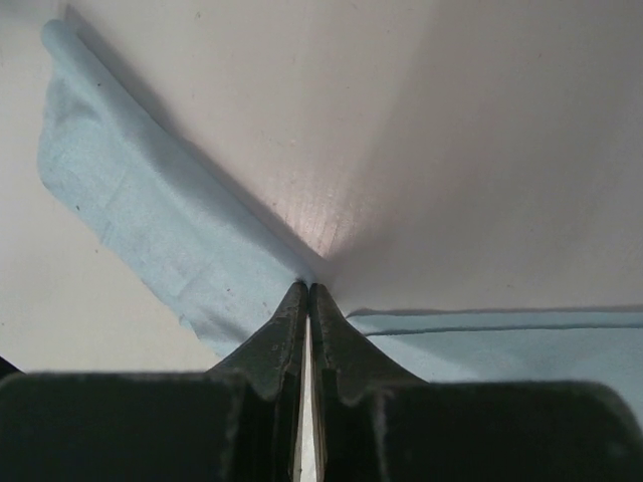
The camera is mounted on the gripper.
Find the distance between point (141, 200) and the camera. [millimeters] 171 millimeters
Is point (338, 188) less than 240 millimeters from the camera? Yes
For this image, is the camera closer to point (639, 188) or not, when compared with point (85, 172)? Yes
Quick one: depth of point (173, 270) (millimeters)? 177 millimeters
How much is the distance from point (338, 188) to point (639, 188) (millimeters)? 78 millimeters
